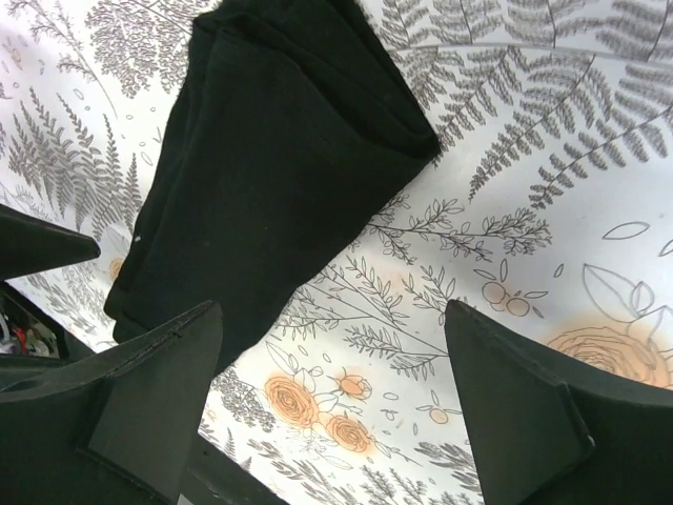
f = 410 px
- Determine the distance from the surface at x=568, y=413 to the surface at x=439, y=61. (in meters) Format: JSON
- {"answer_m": 0.117}
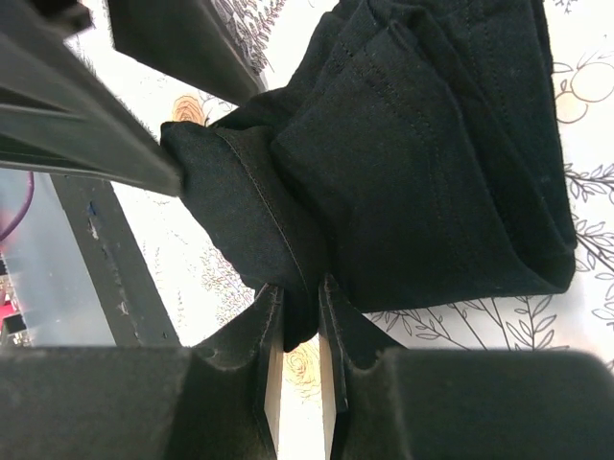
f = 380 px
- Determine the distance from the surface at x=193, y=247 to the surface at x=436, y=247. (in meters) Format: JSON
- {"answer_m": 0.163}
